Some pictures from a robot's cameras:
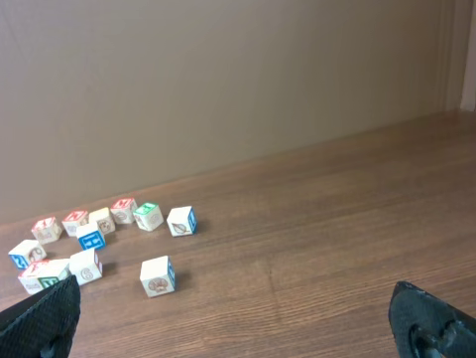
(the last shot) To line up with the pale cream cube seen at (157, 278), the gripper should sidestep left.
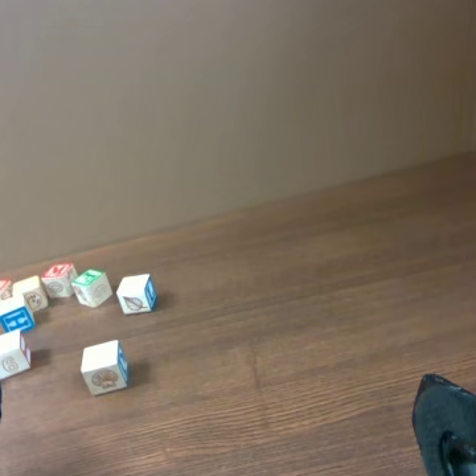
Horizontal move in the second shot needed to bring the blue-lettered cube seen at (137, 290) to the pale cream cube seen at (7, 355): left.
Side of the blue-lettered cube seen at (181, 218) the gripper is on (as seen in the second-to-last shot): right
